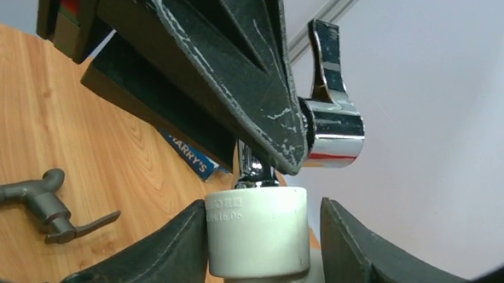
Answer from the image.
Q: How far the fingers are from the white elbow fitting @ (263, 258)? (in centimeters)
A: ~3.6 cm
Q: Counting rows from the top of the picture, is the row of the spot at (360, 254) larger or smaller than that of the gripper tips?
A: larger
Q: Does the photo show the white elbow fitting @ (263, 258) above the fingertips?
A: no
